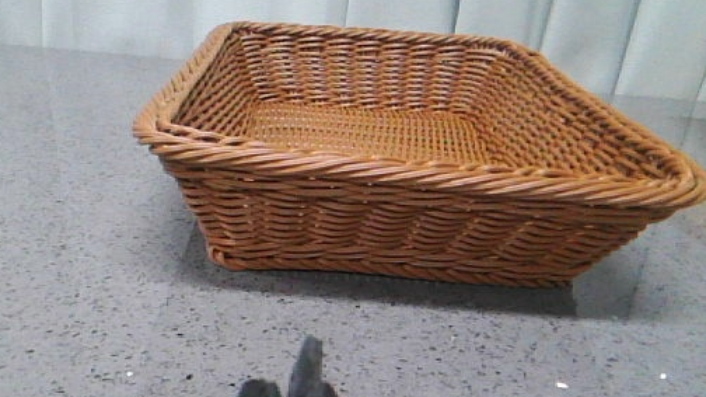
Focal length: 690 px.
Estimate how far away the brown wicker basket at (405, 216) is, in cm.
28.3
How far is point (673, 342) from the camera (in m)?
0.29
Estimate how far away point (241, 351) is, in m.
0.26
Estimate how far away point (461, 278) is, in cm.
31.9
